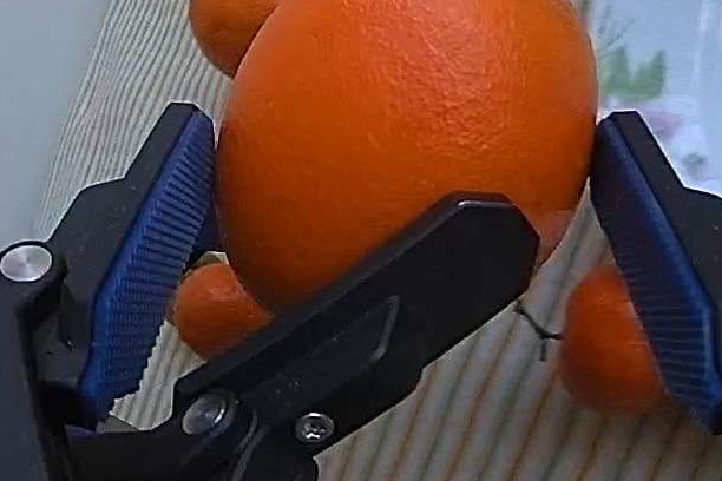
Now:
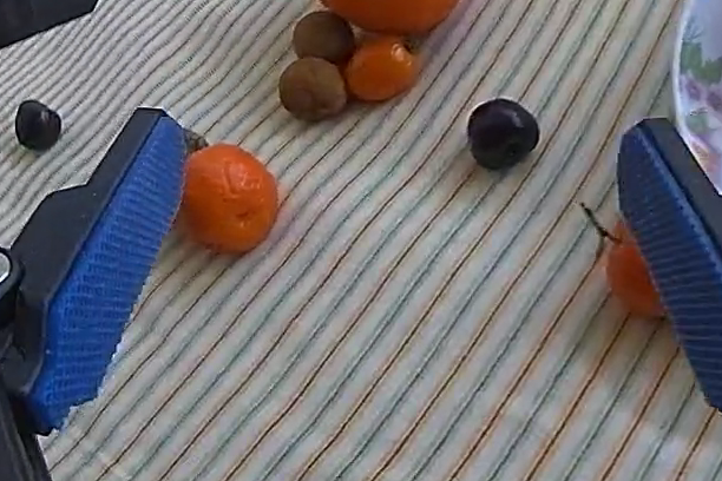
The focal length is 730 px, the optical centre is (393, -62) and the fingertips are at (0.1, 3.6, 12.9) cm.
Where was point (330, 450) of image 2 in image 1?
out of view
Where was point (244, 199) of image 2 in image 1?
[224, 312]
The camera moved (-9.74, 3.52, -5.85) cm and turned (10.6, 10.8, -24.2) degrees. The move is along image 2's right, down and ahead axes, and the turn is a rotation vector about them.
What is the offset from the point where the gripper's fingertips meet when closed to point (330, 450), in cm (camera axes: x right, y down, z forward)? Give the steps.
Match in image 1: out of view, so can't triangulate
Estimated depth: about 17.7 cm
Right of the camera: about -1.9 cm
Down from the camera: about 15.3 cm
Offset = (right, down, depth) - fingertips = (-1.9, 15.3, 17.7) - (0.1, 3.6, 12.9) = (-2.0, 11.7, 4.8) cm
Would the fingertips close on that exact spot? no
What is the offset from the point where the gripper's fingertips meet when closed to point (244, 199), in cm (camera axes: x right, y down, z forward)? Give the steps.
Match in image 1: (224, 312)
Lens distortion: too large to triangulate
Estimated depth: about 23.4 cm
Right of the camera: about -5.1 cm
Down from the camera: about 8.9 cm
Offset = (right, down, depth) - fingertips = (-5.1, 8.9, 23.4) - (0.1, 3.6, 12.9) = (-5.2, 5.3, 10.5) cm
Would the fingertips close on that exact spot? no
